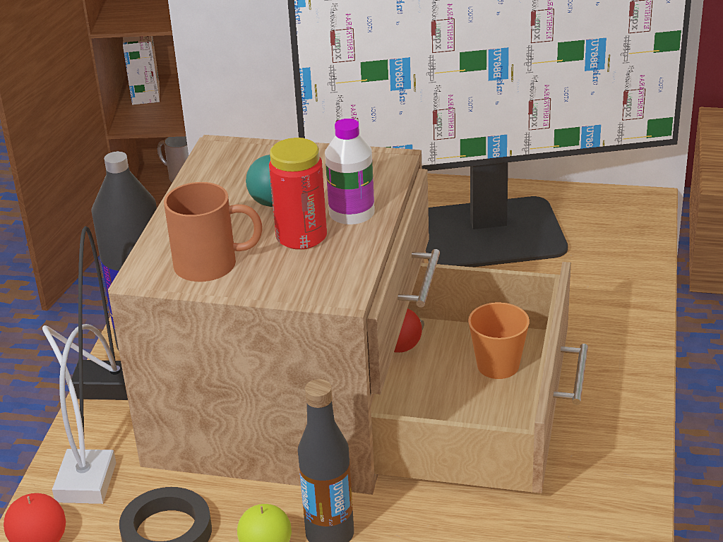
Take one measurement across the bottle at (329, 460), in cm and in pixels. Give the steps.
Real size ≈ 5.8 cm
Edge pixels: (299, 463), (349, 459)
Apparent size = √((349 - 299)² + (463 - 459)²) = 50 px
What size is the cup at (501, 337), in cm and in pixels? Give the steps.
Real size ≈ 10.3 cm
Edge pixels: (495, 302), (509, 376)
Apparent size = √((509 - 495)² + (376 - 302)²) = 75 px
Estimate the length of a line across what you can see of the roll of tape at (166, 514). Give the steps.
Real size ≈ 11.0 cm
Edge pixels: (121, 514), (210, 514)
Apparent size = 210 - 121 = 89 px
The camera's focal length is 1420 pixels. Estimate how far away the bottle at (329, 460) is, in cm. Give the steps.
Distance = focal length × real size / apparent size = 1420 × 5.8 / 50 = 164.7 cm
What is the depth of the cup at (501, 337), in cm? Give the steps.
Distance = focal length × real size / apparent size = 1420 × 10.3 / 75 = 195.0 cm
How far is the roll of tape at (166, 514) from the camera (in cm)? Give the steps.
Distance = focal length × real size / apparent size = 1420 × 11.0 / 89 = 175.5 cm
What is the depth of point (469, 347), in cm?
199.9
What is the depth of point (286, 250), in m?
1.750
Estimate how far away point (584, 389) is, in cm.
194.1
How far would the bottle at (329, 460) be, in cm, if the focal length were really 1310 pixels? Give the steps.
Distance = focal length × real size / apparent size = 1310 × 5.8 / 50 = 152.0 cm
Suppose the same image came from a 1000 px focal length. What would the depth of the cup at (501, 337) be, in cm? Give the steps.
Distance = focal length × real size / apparent size = 1000 × 10.3 / 75 = 137.3 cm
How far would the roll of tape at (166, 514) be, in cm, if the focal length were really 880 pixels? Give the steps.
Distance = focal length × real size / apparent size = 880 × 11.0 / 89 = 108.8 cm
